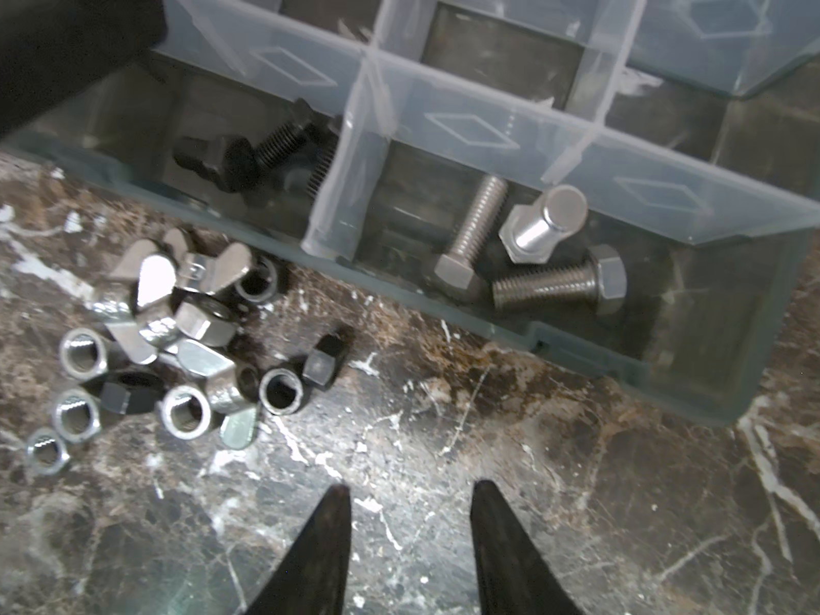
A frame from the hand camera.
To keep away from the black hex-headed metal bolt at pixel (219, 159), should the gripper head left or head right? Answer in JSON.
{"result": "right"}

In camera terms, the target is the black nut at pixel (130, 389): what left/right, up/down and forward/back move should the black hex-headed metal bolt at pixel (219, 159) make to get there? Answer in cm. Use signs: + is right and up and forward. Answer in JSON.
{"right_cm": -4.4, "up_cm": -9.3, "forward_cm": 0.8}

